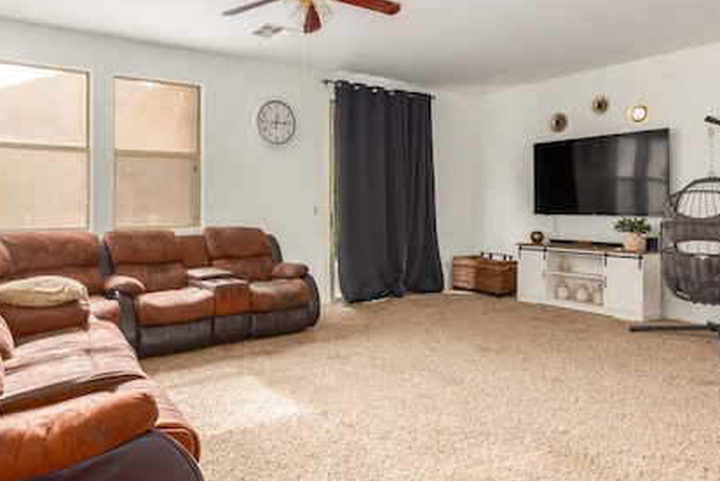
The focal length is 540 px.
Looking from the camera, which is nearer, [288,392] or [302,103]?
[288,392]

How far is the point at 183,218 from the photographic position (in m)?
5.03

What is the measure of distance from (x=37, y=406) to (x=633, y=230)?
5236 millimetres

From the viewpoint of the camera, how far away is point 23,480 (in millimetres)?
1229

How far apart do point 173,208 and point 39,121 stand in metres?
1.35

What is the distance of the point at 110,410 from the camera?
1.35m

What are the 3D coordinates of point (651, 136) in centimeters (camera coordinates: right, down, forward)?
(278, -102, 543)

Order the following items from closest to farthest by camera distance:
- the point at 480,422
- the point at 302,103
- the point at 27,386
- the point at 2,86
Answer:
the point at 27,386
the point at 480,422
the point at 2,86
the point at 302,103

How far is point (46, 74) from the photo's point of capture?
4174 millimetres

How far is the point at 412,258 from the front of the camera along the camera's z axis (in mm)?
6561

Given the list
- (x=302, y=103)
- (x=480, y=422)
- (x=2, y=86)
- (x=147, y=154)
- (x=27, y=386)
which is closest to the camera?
(x=27, y=386)

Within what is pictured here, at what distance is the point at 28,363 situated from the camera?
90.6 inches

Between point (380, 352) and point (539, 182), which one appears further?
point (539, 182)

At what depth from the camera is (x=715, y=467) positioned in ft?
8.14

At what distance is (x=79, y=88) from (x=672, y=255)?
16.4ft

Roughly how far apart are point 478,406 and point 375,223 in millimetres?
3278

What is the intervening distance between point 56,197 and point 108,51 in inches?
52.3

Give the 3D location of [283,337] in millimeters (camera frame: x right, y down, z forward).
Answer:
(-643, 784, 4500)

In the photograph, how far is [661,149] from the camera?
17.6ft

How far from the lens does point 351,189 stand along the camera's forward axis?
19.3 feet

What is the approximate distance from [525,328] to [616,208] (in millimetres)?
1771

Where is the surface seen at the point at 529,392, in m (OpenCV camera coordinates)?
(0.96, 0.87, 3.32)

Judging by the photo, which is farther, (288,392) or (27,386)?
(288,392)
